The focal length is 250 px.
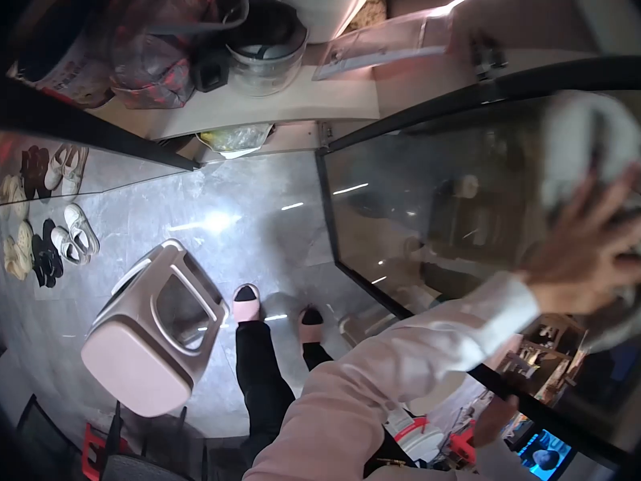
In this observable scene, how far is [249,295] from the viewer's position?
2.779 feet

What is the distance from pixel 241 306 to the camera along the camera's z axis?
2.671ft

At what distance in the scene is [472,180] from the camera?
0.479 meters

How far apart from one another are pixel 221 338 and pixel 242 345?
0.471 ft

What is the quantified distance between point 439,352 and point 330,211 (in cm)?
72.1

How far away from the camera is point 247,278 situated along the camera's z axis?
0.854 meters

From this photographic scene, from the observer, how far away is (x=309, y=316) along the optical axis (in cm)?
91.5

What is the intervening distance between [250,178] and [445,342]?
2.490ft

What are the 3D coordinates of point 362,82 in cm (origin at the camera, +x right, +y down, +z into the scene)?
(7.8, -30.1, 39.5)

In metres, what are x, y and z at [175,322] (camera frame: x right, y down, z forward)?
(-0.554, 0.318, 0.785)

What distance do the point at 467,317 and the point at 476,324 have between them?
0.012 meters

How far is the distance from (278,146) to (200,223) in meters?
0.369

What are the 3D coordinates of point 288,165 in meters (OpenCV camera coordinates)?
(-0.110, -0.255, 0.813)

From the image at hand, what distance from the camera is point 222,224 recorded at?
797 millimetres

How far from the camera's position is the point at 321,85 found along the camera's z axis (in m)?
0.379

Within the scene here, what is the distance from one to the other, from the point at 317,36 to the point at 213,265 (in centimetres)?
76.1

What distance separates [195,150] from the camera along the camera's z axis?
27.52 inches

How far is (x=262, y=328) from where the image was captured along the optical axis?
813mm
